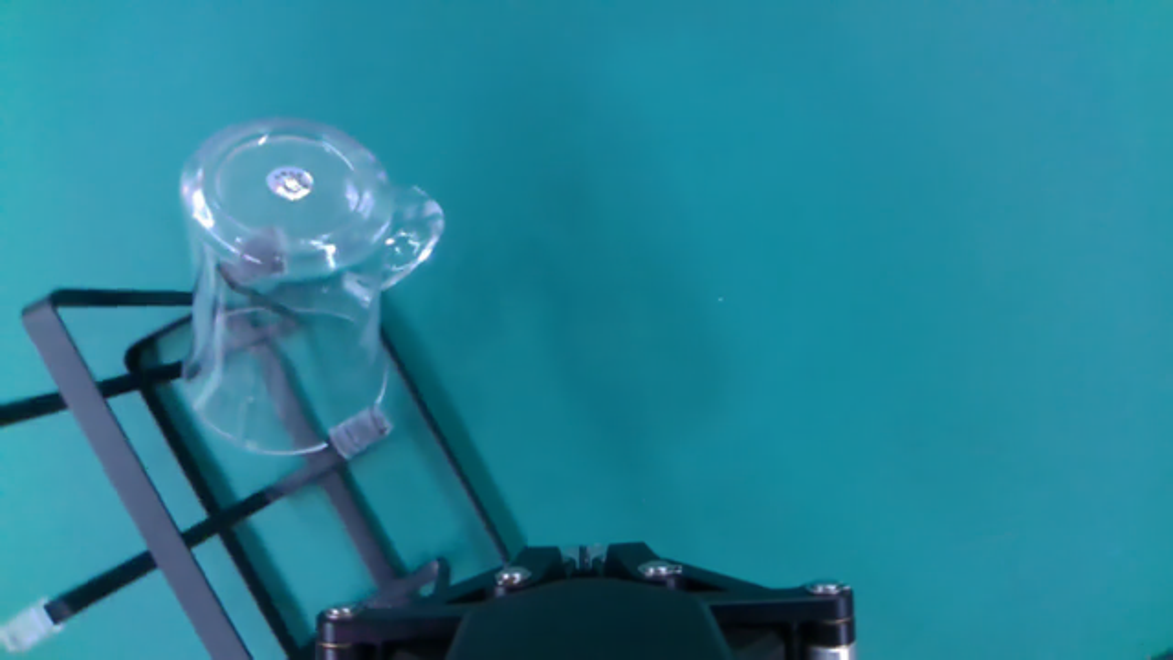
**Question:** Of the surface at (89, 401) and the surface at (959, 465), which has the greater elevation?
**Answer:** Of the surface at (89, 401) and the surface at (959, 465), the surface at (89, 401) is higher.

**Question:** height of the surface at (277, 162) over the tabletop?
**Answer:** Relative to the tabletop, the height of the surface at (277, 162) is 0.131 meters.

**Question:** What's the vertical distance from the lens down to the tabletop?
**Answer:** The lens's height over the tabletop is 0.445 meters.

